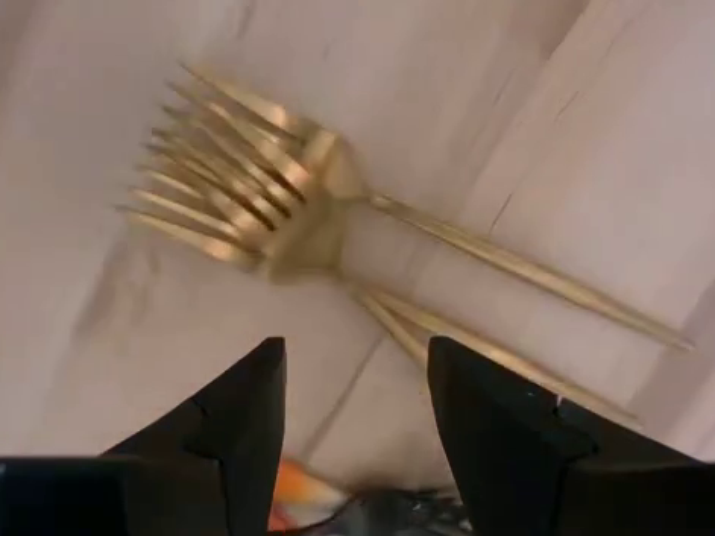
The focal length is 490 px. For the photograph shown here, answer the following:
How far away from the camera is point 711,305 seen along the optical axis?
0.207 m

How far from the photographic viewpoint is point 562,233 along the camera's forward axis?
17.9 cm

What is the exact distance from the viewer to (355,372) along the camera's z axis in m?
0.173

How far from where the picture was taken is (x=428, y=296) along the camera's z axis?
6.79 inches

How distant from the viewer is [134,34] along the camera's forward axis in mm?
127

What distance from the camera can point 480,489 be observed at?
0.084 meters

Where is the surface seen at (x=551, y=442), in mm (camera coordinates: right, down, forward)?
(25, 23, 65)

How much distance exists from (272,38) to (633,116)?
124 mm

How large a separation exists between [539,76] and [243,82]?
93 mm

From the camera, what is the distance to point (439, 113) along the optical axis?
0.509 ft

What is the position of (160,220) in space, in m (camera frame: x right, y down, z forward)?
(-0.059, -0.014, 0.142)

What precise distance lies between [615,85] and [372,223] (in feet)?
0.305

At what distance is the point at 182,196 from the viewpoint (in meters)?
0.142

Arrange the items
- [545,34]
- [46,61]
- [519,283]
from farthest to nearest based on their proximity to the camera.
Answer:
[519,283]
[545,34]
[46,61]

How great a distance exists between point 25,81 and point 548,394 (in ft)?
0.473

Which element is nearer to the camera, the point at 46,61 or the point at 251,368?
the point at 251,368

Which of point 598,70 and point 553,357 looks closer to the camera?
point 598,70

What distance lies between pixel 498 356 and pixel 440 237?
5.2cm

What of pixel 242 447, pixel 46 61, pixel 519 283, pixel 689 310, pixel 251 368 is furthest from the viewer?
pixel 689 310

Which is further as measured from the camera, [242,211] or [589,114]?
[589,114]

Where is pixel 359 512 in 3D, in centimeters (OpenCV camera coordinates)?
(0.0, 9.4, 18.8)

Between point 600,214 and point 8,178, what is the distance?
0.625ft

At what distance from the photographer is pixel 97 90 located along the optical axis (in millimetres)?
128
